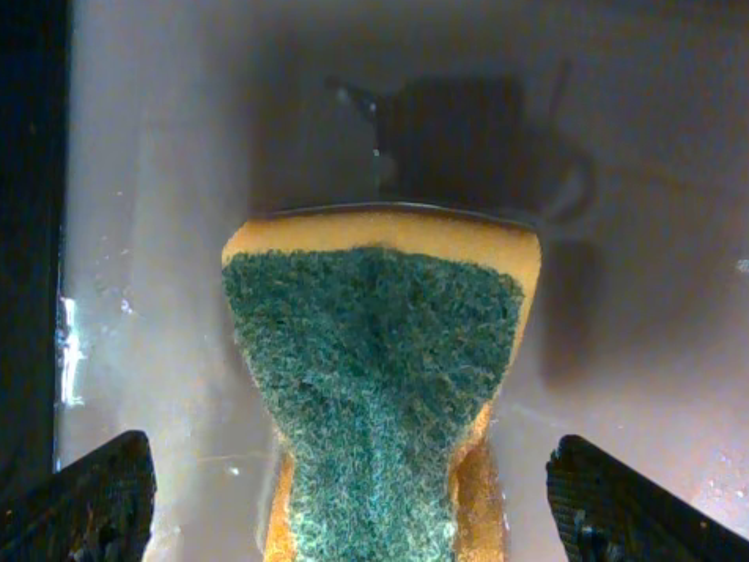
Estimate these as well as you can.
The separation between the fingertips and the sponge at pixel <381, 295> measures 3.6cm.
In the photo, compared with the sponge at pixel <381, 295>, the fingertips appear lower.
